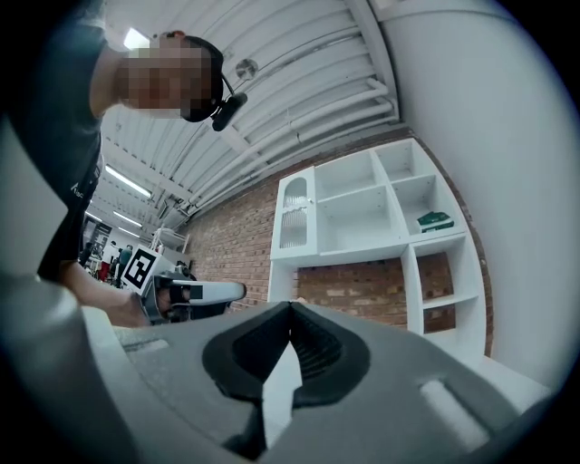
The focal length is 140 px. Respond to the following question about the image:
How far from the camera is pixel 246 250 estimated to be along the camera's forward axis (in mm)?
1498

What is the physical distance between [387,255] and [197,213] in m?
3.892

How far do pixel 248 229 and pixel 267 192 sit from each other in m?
0.542

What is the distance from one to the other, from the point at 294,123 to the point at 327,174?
2.414 feet

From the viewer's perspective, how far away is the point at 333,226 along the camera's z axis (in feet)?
3.145

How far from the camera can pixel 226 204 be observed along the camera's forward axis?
231.0 cm

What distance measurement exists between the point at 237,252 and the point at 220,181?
1378mm

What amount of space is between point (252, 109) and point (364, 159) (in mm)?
1526

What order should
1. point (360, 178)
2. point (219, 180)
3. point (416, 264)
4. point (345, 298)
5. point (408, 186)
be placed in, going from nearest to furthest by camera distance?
point (416, 264)
point (408, 186)
point (345, 298)
point (360, 178)
point (219, 180)

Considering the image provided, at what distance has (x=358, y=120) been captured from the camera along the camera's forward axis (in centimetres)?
108.4

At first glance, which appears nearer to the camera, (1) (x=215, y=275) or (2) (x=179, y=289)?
(2) (x=179, y=289)

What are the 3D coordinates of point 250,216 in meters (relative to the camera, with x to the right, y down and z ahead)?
(-0.520, -0.213, 1.725)

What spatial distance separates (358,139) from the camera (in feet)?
4.210

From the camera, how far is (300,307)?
9.7cm

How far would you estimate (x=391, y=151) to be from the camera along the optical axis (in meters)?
0.709

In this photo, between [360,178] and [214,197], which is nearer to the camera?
[360,178]

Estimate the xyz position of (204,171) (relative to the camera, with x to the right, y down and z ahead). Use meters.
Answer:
(-1.665, -1.176, 2.258)

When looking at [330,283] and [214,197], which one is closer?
[330,283]

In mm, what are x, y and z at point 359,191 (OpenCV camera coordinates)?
(378, -225, 690)

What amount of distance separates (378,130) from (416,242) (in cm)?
144.0

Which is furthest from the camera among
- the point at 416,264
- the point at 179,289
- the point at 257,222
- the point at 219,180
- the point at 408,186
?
the point at 219,180

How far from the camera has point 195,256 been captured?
2243 millimetres

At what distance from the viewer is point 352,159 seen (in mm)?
834
